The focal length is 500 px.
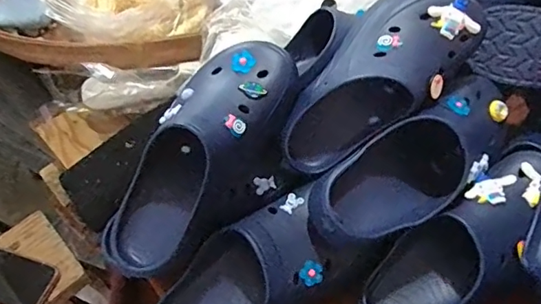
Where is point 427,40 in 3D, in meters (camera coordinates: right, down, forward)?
(0.166, -0.118, 0.528)

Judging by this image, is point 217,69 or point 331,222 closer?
point 331,222

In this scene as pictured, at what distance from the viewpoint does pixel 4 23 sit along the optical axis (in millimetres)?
821

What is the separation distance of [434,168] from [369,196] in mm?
103

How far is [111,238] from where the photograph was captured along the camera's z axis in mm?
525

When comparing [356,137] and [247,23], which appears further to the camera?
[247,23]

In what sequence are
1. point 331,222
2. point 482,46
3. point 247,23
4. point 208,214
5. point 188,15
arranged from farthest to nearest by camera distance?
point 188,15
point 247,23
point 482,46
point 208,214
point 331,222

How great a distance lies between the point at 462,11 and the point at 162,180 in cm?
37.4

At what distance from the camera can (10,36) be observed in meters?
0.796

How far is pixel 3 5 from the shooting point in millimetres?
859

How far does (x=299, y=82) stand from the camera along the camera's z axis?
574 mm

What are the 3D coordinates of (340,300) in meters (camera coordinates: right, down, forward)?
(0.079, 0.169, 0.567)

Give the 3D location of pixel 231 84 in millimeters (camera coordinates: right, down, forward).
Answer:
(-41, -72, 530)

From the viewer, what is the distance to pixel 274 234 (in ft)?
1.791

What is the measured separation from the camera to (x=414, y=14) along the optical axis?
1.739 ft

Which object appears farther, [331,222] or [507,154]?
[507,154]

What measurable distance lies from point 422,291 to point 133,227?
32.0cm

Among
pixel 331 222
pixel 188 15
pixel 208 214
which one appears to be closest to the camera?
pixel 331 222

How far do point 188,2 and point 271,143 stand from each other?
36.6 centimetres

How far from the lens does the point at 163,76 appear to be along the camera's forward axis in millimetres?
720

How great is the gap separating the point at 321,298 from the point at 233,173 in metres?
0.177

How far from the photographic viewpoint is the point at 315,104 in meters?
0.543

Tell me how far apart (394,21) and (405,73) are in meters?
0.061
